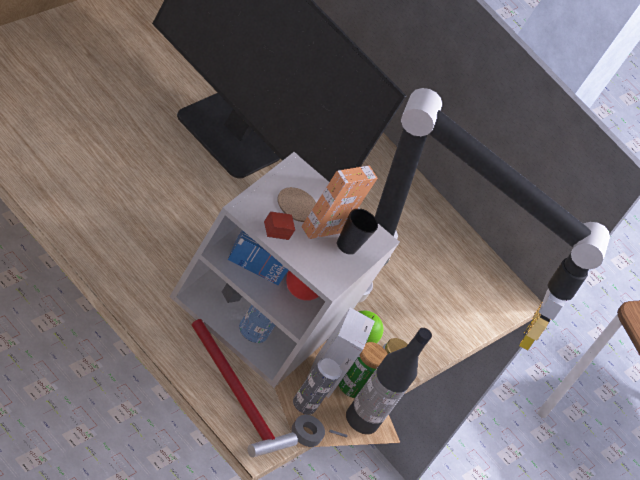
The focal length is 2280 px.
estimated 3D distance, the hammer at (243, 398) to the jar at (362, 369) = 27cm
est. distance the box at (339, 201) to point (83, 55) = 89cm
the jar at (362, 369) z distance from camera = 473cm
real distance point (237, 387) to point (370, 113) = 67cm
range to the hammer at (243, 398) = 464cm
the box at (339, 201) depth = 455cm
